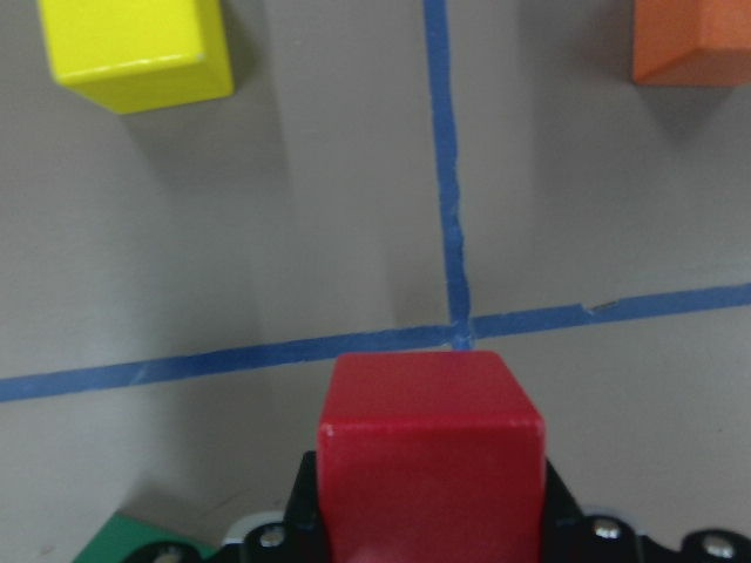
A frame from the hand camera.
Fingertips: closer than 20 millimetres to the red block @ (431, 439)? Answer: No
